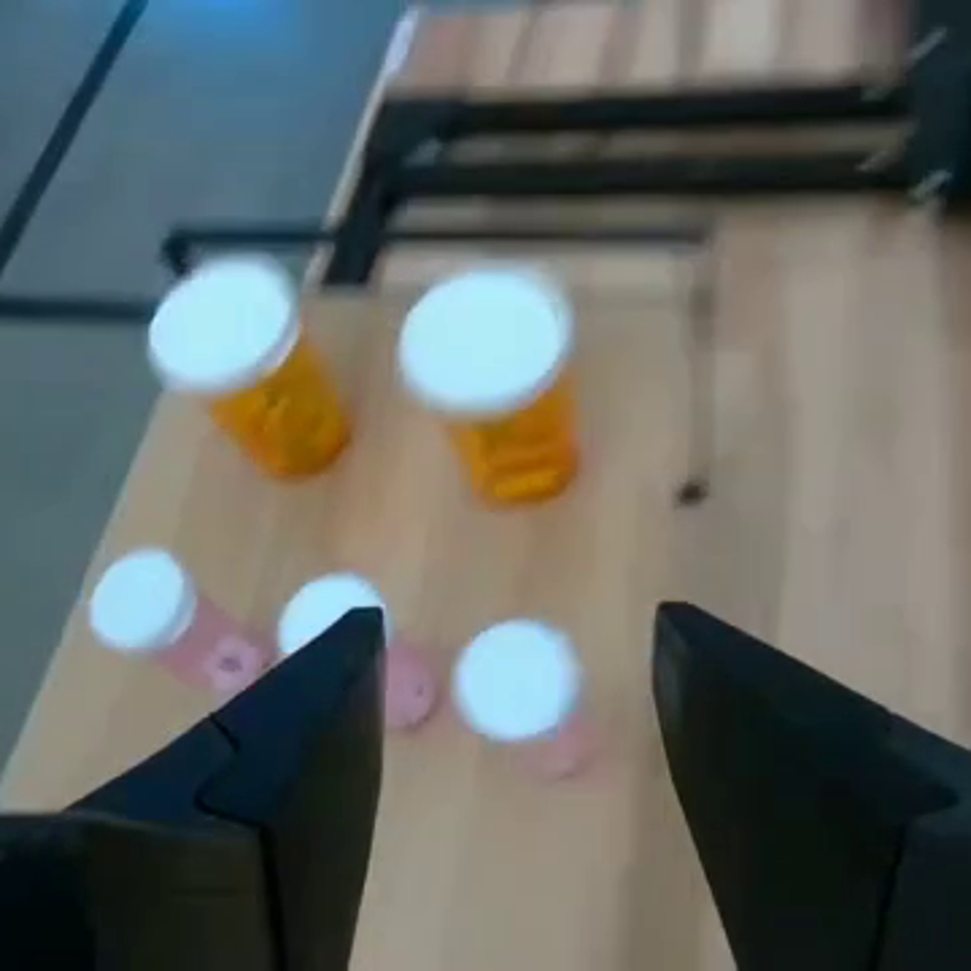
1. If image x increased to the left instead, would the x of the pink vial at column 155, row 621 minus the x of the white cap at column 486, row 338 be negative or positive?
Positive
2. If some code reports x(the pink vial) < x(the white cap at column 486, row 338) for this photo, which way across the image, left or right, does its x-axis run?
Right
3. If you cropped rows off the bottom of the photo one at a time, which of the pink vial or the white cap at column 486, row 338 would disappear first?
The pink vial
